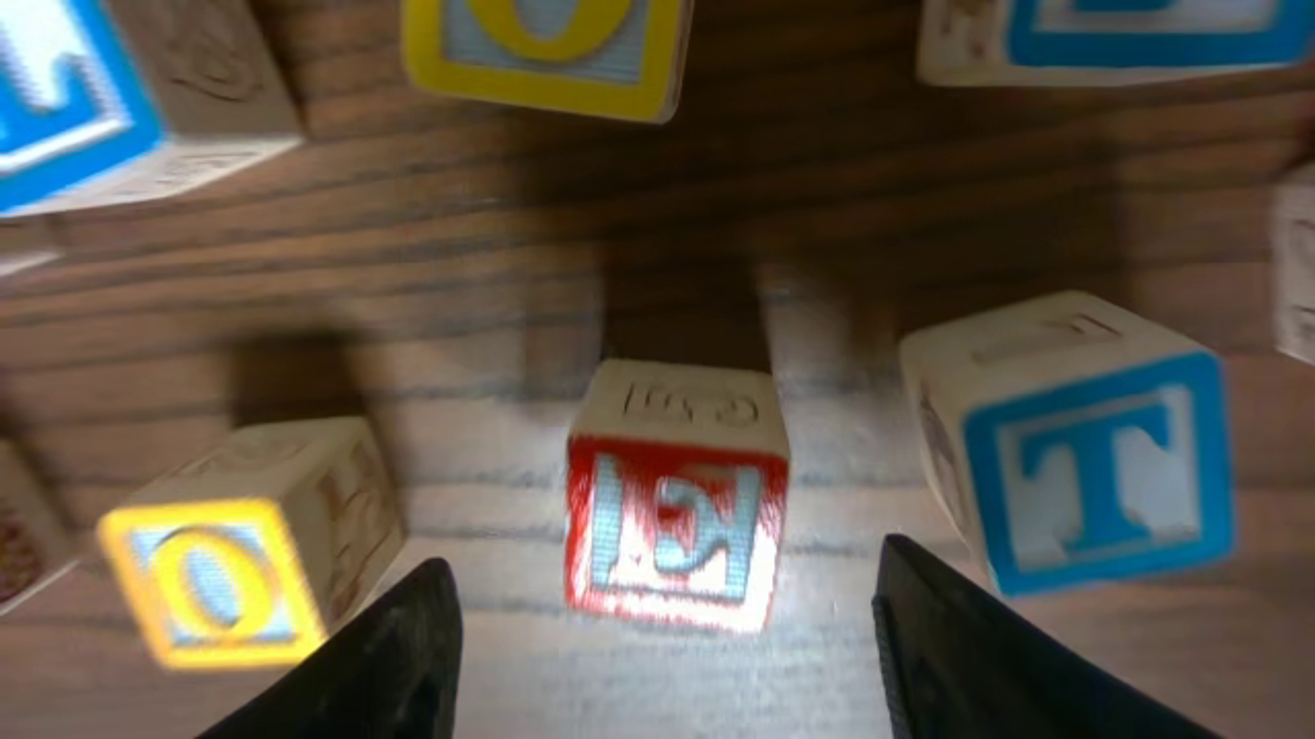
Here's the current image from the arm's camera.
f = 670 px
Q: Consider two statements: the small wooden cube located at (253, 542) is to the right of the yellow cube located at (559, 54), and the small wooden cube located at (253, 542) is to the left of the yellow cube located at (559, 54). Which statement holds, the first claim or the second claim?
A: the second claim
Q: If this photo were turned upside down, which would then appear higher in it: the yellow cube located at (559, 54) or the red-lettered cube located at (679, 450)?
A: the red-lettered cube
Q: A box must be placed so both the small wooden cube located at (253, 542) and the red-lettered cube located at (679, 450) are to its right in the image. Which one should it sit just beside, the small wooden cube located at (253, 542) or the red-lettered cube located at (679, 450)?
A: the small wooden cube
